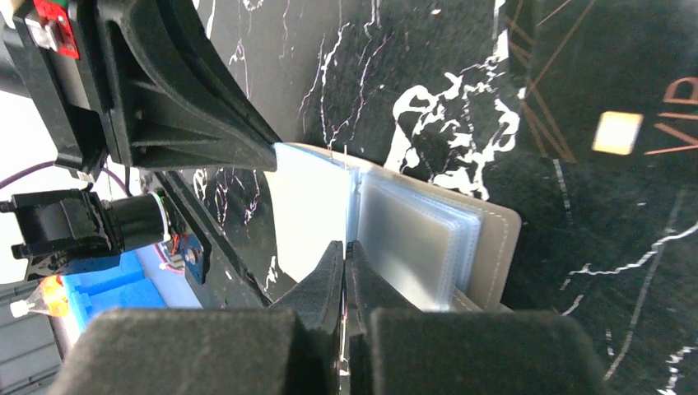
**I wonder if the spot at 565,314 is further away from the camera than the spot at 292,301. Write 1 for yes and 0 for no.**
1

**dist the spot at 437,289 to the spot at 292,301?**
7.6 cm.

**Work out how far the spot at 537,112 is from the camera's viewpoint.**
11.0 cm.

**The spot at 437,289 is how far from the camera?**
14.1 cm.

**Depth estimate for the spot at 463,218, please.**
13.3 cm.

